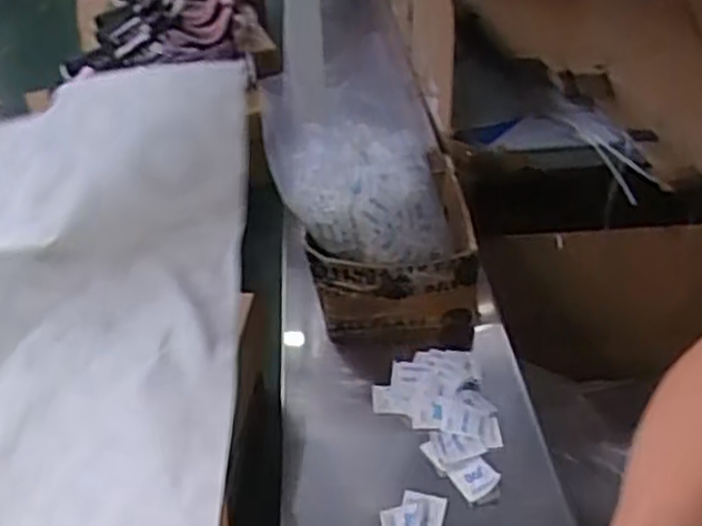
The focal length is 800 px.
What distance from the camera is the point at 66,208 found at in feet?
1.572

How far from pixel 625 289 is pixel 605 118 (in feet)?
0.865

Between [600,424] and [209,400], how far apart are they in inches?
27.97

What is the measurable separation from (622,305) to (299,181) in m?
0.688

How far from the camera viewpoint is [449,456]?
68.5 cm

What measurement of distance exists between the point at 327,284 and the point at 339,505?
0.325m

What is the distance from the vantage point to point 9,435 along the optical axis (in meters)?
0.473

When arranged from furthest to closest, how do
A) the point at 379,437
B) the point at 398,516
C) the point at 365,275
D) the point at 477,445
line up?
the point at 379,437
the point at 365,275
the point at 477,445
the point at 398,516

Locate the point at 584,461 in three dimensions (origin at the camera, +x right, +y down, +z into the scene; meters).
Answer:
(0.237, 0.201, 0.812)

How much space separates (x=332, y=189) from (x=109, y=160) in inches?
12.55

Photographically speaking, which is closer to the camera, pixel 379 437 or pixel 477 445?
pixel 477 445

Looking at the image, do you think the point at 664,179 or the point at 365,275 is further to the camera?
the point at 664,179

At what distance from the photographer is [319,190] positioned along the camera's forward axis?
75.9 centimetres

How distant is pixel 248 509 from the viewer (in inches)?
28.11

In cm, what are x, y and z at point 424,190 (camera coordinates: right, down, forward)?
(7.2, -7.0, 77.5)

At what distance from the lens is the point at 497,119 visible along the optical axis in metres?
1.238

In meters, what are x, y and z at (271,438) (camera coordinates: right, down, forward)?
(-0.079, 0.175, 0.795)

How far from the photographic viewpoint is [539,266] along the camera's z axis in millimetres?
1215

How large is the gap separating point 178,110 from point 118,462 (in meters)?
0.209

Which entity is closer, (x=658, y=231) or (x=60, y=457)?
(x=60, y=457)

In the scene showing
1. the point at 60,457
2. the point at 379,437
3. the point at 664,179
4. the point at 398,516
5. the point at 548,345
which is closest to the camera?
the point at 60,457

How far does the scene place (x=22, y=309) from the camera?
18.85 inches

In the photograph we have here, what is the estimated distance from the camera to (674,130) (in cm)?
111.7
